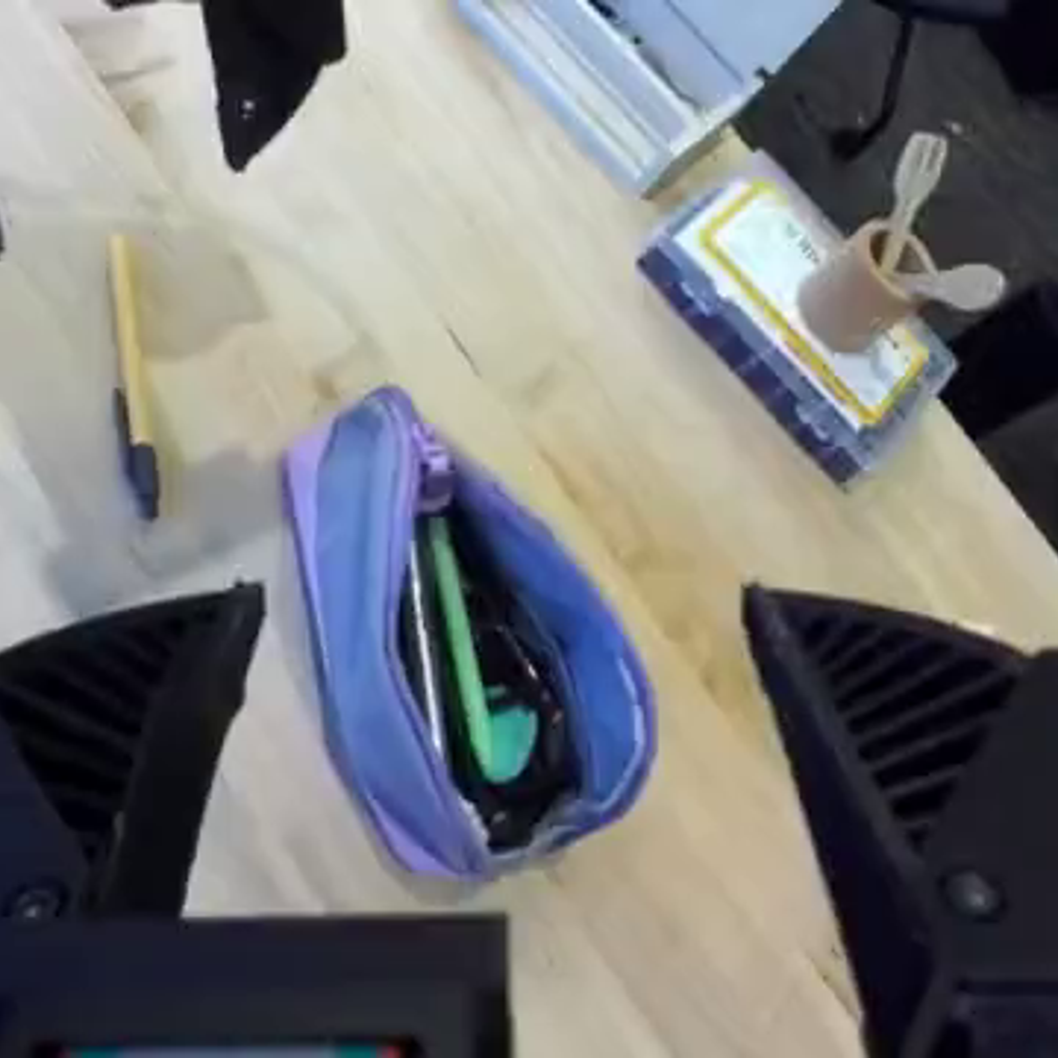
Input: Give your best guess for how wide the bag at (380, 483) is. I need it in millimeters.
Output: About 122 millimeters across.
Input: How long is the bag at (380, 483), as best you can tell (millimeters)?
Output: I'd say 216 millimeters.
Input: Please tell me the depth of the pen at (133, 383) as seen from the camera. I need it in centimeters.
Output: 48.9 centimeters.
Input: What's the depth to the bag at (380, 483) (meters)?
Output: Looks like 0.430 meters.
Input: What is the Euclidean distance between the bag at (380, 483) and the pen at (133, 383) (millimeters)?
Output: 141 millimeters
